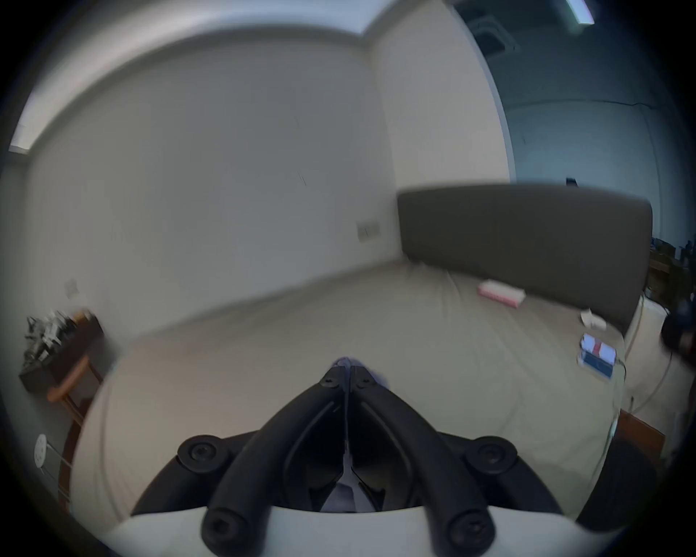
The distance from the camera to point column 350, row 135 comes out to 1131 millimetres.
Seen from the camera, point column 343, row 153 lies at a depth of 1146 millimetres.
As for point column 493, row 222 and point column 186, row 273, the farther away is point column 186, row 273.
The picture puts point column 477, row 375 at a depth of 430 millimetres.
From the camera, point column 326, row 296 is more distant than point column 510, row 186 by 405 millimetres.
